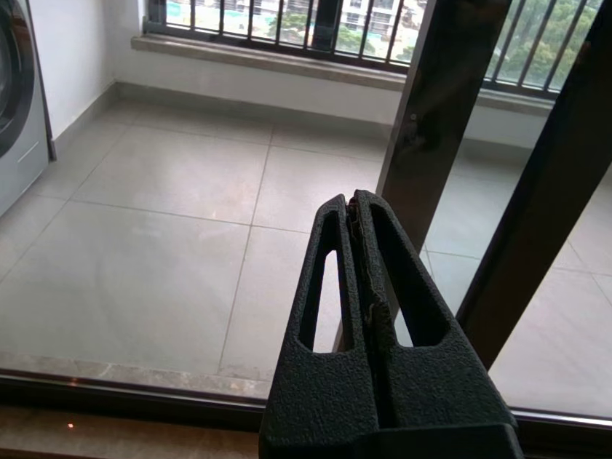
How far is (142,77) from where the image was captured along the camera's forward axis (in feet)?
6.76

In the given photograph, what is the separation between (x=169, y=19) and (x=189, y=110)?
482mm

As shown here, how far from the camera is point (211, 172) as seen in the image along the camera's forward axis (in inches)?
65.75

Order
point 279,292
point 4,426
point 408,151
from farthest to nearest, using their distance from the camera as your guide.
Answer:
point 279,292, point 4,426, point 408,151

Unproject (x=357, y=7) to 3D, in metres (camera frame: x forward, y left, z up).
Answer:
(2.050, -0.228, 0.986)

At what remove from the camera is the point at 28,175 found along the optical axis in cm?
136.9

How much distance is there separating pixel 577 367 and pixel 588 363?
4.4 centimetres

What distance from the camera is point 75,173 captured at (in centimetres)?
154.9

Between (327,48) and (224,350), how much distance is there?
155.3 cm

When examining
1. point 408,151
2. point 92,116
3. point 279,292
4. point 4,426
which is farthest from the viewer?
point 92,116

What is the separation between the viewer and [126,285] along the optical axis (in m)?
1.24

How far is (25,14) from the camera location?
47.75 inches

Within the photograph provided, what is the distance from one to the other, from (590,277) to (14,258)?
5.896 ft

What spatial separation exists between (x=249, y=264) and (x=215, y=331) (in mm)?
255

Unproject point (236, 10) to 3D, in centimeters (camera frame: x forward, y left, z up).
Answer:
(207.0, 31.1, 98.0)

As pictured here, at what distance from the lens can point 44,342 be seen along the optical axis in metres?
1.07

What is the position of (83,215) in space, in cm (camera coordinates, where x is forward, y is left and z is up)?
(140.6, 67.1, 4.1)

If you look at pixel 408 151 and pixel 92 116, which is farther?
pixel 92 116

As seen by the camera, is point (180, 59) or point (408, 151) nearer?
point (408, 151)

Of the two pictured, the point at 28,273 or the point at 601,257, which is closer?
the point at 28,273

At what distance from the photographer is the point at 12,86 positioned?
1.21m

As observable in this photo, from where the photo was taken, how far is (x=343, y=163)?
73.68 inches

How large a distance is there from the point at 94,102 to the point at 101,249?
827 millimetres
